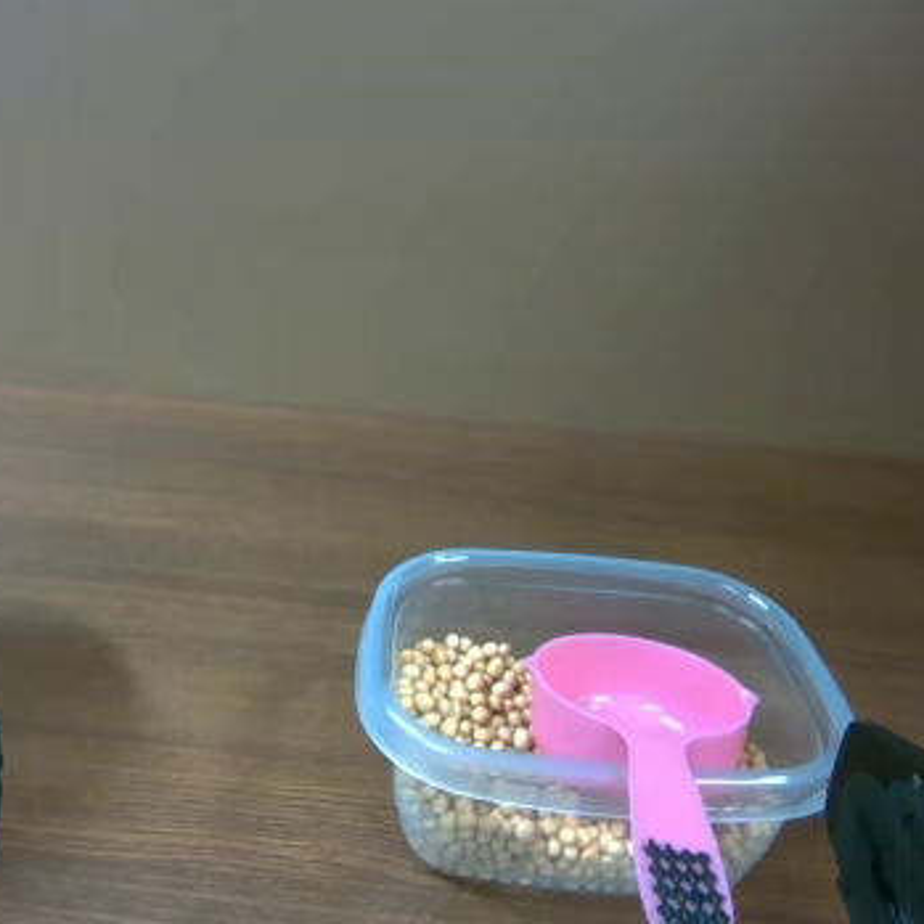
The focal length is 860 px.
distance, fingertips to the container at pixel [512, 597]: 25 cm
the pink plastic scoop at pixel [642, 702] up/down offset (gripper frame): down: 15 cm
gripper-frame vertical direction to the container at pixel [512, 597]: down
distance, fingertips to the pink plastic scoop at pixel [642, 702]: 25 cm
